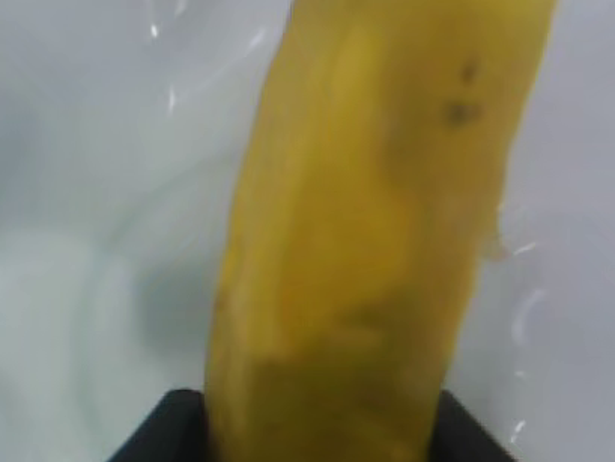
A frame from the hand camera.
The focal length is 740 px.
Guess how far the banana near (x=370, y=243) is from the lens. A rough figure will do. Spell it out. Nine centimetres.
